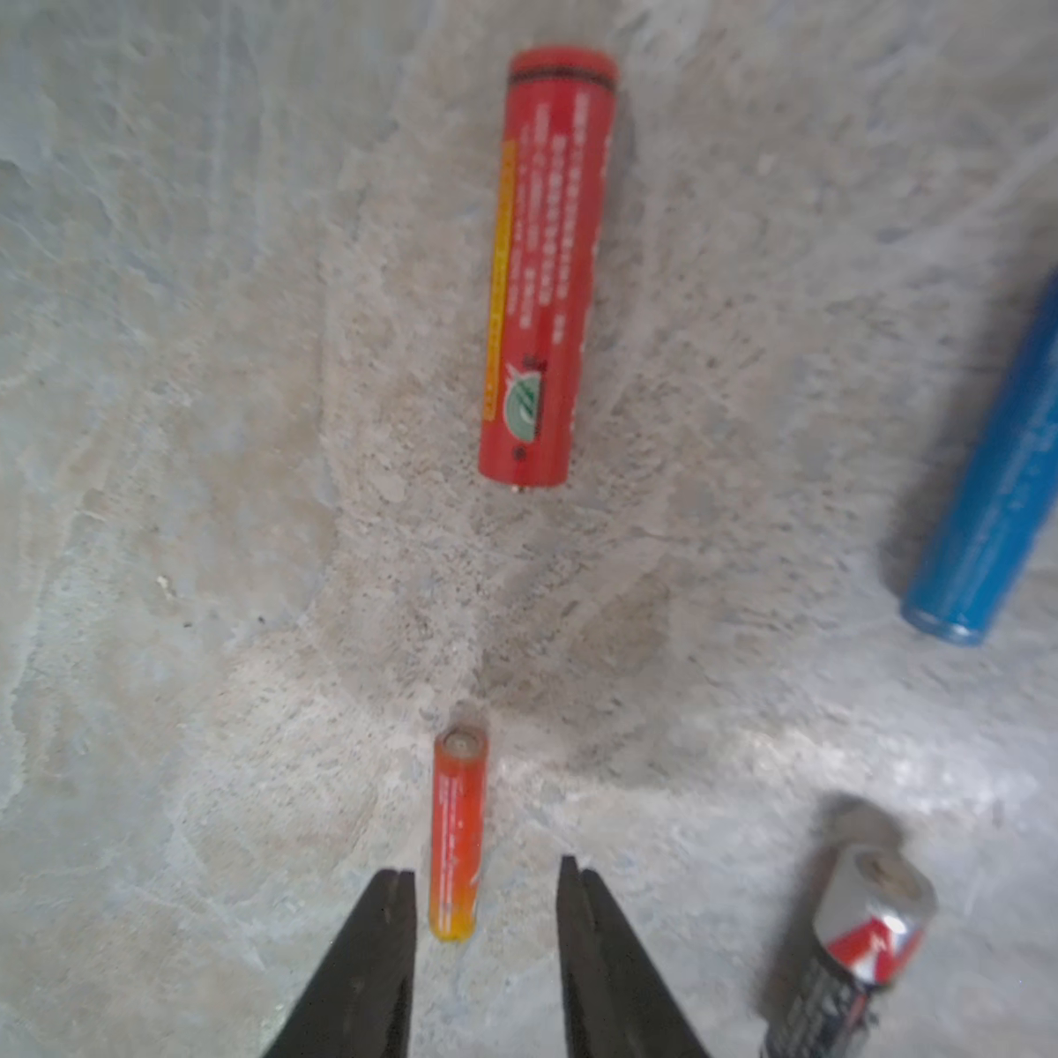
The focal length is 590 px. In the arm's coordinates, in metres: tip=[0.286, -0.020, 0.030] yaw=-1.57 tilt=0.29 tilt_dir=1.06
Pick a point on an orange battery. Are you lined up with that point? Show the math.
Orange battery: pixel (462, 747)
Going straight down, the gripper lands at: (519, 793)
Offset right in the picture: about -0.010 m
Offset up in the picture: about 0.010 m
Picture right, in the arm's axes = (cos(yaw), sin(yaw)) = (cos(-1.57), sin(-1.57)) = (0.001, -1.000)
Picture up, in the arm's axes = (-sin(yaw), cos(yaw)) = (1.000, 0.001)
Move = offset right * picture right + offset up * picture up = -0.010 * (0.001, -1.000) + 0.010 * (1.000, 0.001) = (0.010, 0.010) m
Goal = tip + move = (0.286, -0.020) + (0.010, 0.010) = (0.296, -0.010) m
Distance to move = sqrt(0.010^2 + 0.010^2) = 0.014 m
Lined up (within 0.02 m)? 0.014 < 0.02, so yes
